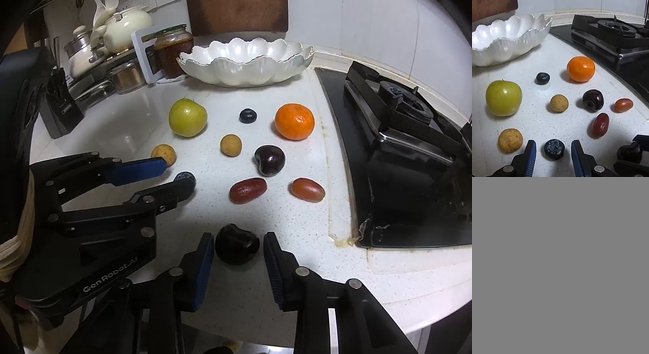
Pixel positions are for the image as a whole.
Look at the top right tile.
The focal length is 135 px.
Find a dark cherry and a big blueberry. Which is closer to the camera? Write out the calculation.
Dark cherry: at (592, 100), depth: about 16.0 cm
Big blueberry: at (554, 149), depth: about 13.0 cm
Compare the depths: 13.0 < 16.0
Closer to the camera: big blueberry
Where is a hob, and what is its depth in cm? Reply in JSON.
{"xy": [631, 52], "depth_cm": 26.2}
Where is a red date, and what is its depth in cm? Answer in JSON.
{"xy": [600, 124], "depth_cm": 14.1}
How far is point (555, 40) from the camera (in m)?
0.341
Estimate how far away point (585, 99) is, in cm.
16.5
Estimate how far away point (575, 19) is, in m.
0.333
